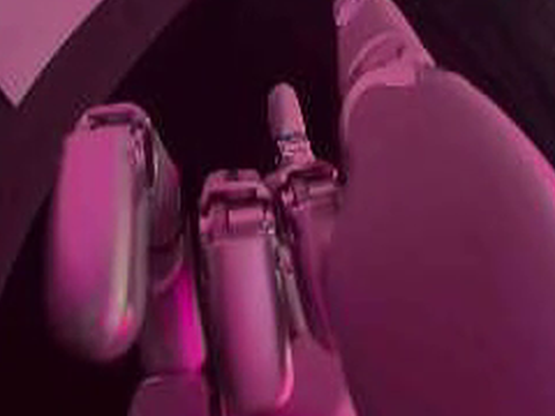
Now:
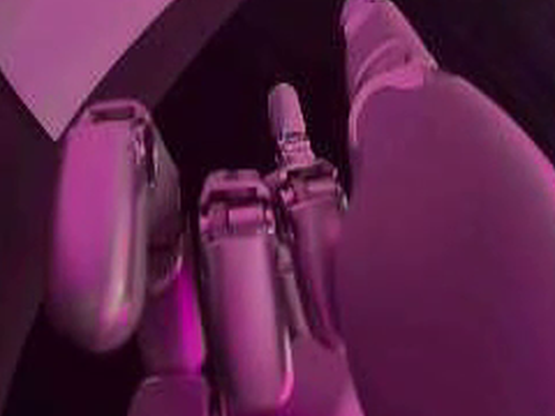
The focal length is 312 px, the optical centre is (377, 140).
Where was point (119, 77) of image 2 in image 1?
[86, 39]
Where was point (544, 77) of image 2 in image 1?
[529, 64]
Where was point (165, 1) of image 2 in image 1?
out of view
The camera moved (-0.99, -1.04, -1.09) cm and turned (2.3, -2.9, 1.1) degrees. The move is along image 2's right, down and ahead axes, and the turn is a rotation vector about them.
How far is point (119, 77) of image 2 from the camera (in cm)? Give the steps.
Match in image 1: (86, 39)
Lens distortion: too large to triangulate
Estimated depth ≈ 19.4 cm
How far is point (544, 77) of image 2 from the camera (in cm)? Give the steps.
Match in image 1: (529, 64)
Lens distortion: too large to triangulate
Estimated depth ≈ 127.6 cm
